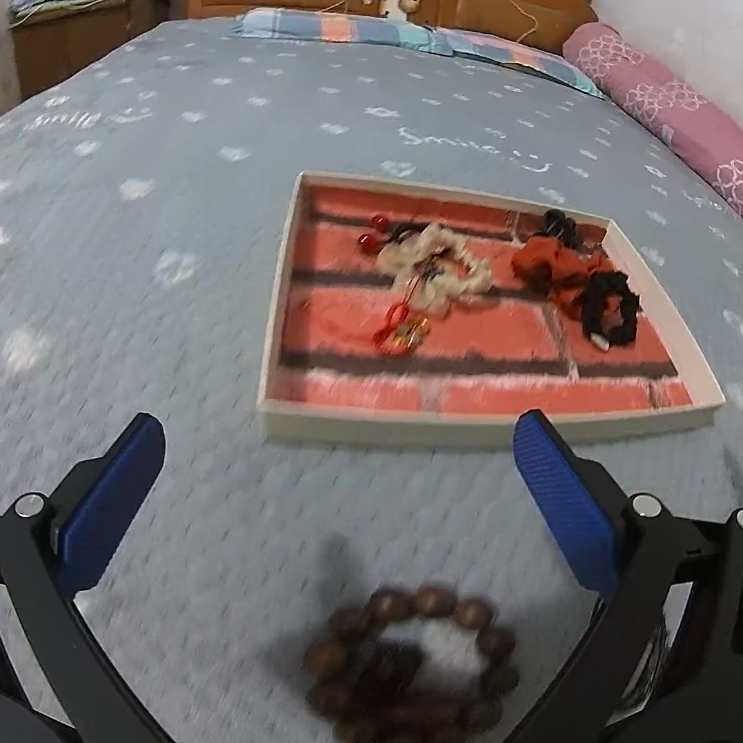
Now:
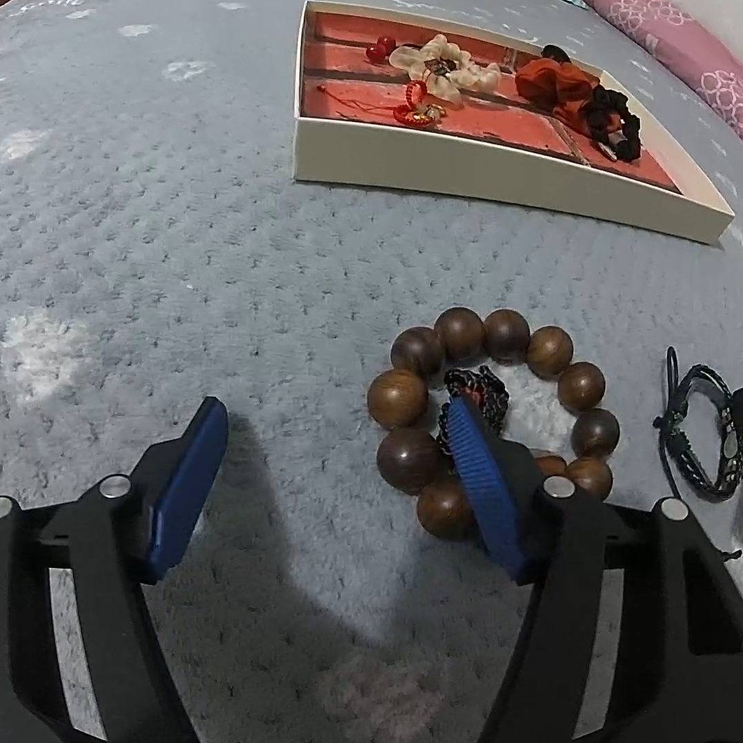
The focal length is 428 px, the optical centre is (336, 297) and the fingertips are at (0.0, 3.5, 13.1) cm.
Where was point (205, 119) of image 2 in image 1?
[189, 350]
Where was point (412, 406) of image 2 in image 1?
[336, 667]
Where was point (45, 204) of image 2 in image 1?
[49, 440]
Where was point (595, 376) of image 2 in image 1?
[504, 641]
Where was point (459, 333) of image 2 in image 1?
[386, 611]
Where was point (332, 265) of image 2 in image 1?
[288, 539]
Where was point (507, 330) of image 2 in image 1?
[432, 603]
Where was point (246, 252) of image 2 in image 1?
[217, 524]
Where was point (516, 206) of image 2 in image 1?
[480, 449]
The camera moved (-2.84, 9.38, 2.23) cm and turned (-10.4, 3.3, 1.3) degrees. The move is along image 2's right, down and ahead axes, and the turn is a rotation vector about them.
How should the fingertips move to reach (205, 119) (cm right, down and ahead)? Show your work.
Match in image 1: (189, 350)
Lens distortion: too large to triangulate
Depth ≈ 22.7 cm
Right of the camera ≈ -7.7 cm
Down from the camera ≈ -10.5 cm
From the fingertips = (right, down, depth) - fingertips = (-7.7, -10.5, 22.7) - (0.0, 3.5, 13.1) = (-7.7, -14.0, 9.6) cm
Between the fingers? no
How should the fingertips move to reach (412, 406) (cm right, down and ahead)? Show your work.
Match in image 1: (336, 667)
Lens distortion: too large to triangulate
Depth ≈ 12.7 cm
Right of the camera = (x - centre x) * depth / focal length = (412 - 336) * 12.7 / 428 = 2.3 cm
Down from the camera = (y - centre y) * depth / focal length = (406 - 297) * 12.7 / 428 = 3.2 cm
From the fingertips = (right, down, depth) - fingertips = (2.3, 3.2, 12.7) - (0.0, 3.5, 13.1) = (2.3, -0.3, -0.4) cm
Between the fingers? maybe
